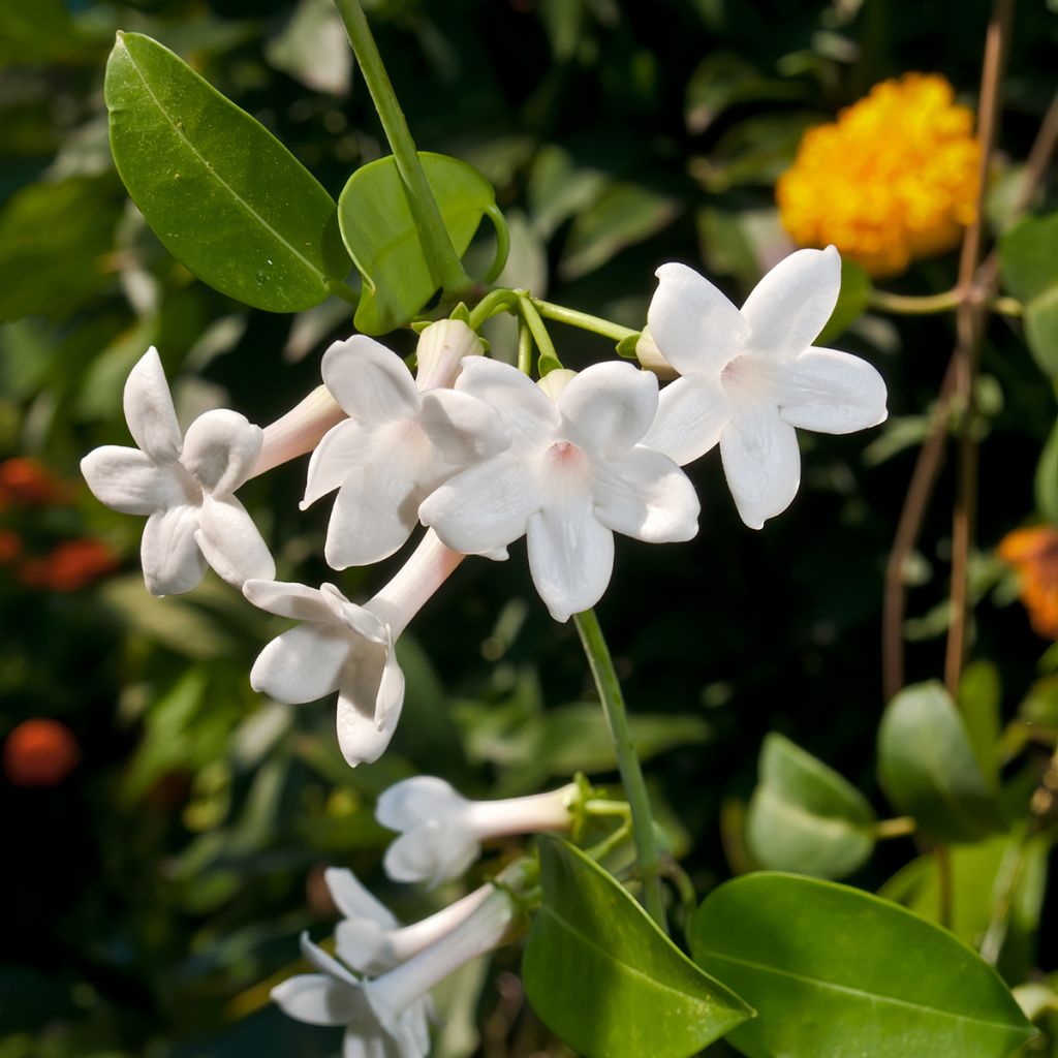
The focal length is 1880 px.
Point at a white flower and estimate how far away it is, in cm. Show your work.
Location: (565, 478)
Opposite edges: (422, 519), (660, 453)
Size in pixels = √((660 − 422)² + (519 − 453)²) = 247 px
Actual size ≈ 4.2 cm
Depth = focal length × actual size ÷ size in pixels = 1880 × 4.2 ÷ 247 = 32.0 cm
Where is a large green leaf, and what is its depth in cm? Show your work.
Location: (219, 183)
Opposite edges: (112, 52), (320, 300)
Size in pixels = √((320 − 112)² + (300 − 52)²) = 324 px
Actual size ≈ 6.0 cm
Depth = focal length × actual size ÷ size in pixels = 1880 × 6.0 ÷ 324 = 34.8 cm
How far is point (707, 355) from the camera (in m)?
0.328
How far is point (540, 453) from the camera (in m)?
0.327
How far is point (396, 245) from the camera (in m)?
0.346
